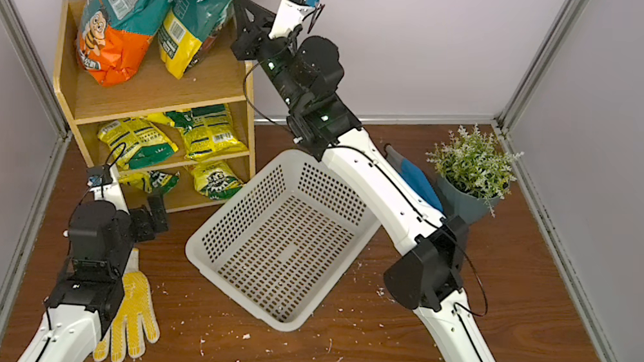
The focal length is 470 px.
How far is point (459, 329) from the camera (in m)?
0.643
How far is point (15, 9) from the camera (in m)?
1.016
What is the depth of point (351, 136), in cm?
66.8
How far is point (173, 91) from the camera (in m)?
0.840
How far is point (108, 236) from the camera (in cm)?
63.4
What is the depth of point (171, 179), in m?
1.054
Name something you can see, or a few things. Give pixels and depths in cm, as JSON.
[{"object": "potted green plant", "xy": [474, 172], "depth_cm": 91.4}]
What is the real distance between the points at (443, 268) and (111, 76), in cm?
60.9
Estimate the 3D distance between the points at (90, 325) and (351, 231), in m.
0.610
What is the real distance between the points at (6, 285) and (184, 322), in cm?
41.8
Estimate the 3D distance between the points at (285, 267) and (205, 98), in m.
0.390
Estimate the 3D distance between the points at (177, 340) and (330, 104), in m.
0.524
